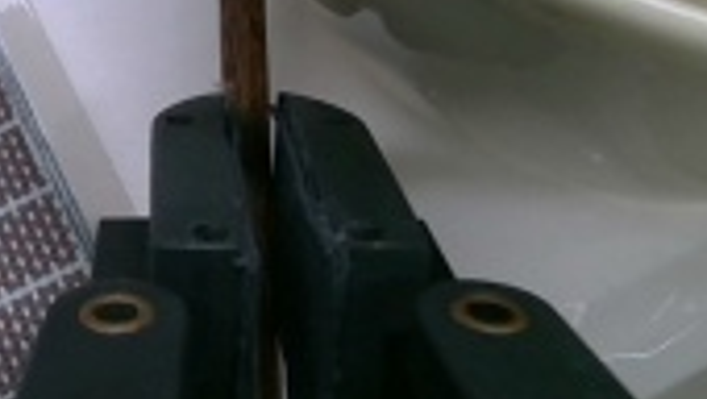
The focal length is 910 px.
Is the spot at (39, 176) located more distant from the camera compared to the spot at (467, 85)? Yep
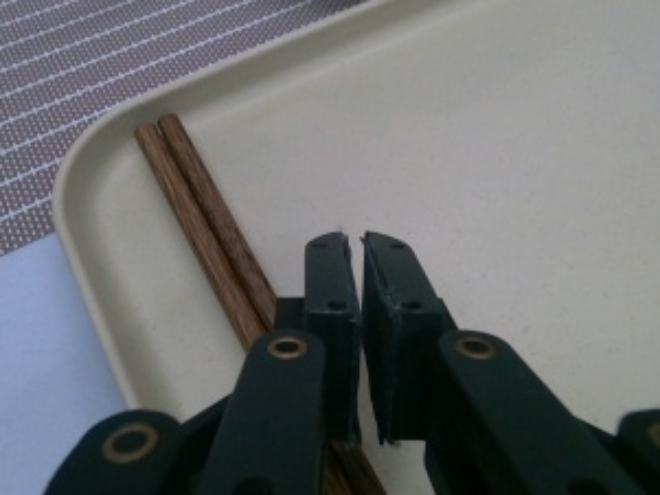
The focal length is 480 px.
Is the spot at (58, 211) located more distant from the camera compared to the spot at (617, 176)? Nope
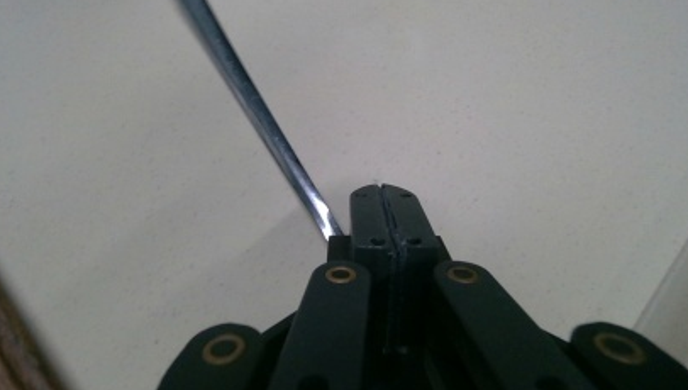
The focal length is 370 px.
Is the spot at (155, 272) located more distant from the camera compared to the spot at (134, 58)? Nope
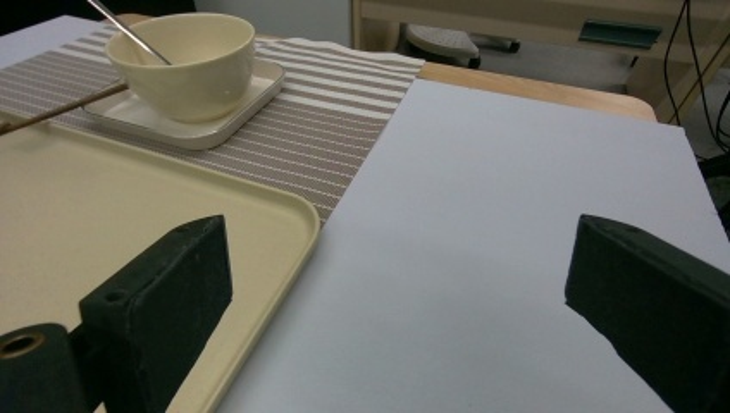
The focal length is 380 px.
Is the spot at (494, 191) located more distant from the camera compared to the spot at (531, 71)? Nope
